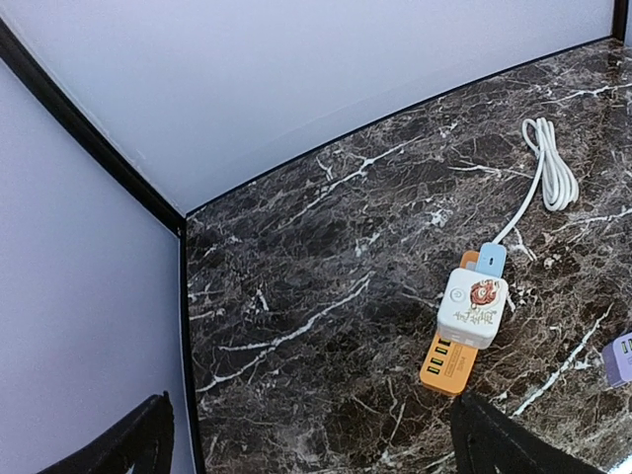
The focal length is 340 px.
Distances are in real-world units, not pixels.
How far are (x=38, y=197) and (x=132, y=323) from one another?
227mm

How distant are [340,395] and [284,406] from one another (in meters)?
0.07

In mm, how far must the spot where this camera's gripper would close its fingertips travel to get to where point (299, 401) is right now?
309

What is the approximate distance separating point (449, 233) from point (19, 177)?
1.882ft

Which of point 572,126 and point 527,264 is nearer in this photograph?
point 527,264

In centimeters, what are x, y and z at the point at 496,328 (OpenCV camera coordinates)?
(16.0, 7.6, 25.0)

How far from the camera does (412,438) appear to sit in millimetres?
299

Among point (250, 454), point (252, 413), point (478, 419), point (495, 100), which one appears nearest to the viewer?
point (478, 419)

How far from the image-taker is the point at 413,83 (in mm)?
569

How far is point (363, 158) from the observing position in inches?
21.57

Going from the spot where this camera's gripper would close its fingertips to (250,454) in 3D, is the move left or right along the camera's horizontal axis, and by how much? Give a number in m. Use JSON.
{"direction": "left", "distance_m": 0.072}

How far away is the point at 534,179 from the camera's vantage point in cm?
38.0

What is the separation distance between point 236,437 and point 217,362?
110mm

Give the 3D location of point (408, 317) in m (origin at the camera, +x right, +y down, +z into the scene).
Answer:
(0.117, 0.092, 0.376)

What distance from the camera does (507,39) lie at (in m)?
0.52

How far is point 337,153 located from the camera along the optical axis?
581mm

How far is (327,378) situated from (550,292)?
28.1cm

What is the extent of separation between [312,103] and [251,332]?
1.292 feet

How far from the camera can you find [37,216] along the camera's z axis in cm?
34.1

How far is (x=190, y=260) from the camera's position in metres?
0.57

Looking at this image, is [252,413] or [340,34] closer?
[252,413]

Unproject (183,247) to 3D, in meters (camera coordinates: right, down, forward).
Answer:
(-0.249, 0.018, 0.648)

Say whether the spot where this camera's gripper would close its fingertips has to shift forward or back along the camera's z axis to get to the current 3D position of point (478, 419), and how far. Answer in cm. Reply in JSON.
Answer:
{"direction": "back", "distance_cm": 1.7}

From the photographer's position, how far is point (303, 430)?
34.7 centimetres

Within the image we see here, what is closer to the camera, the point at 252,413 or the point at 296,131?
the point at 252,413

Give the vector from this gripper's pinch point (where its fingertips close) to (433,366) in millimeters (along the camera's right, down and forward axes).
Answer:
(123, 74, 214)

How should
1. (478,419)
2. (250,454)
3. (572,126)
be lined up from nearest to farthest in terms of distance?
1. (478,419)
2. (250,454)
3. (572,126)
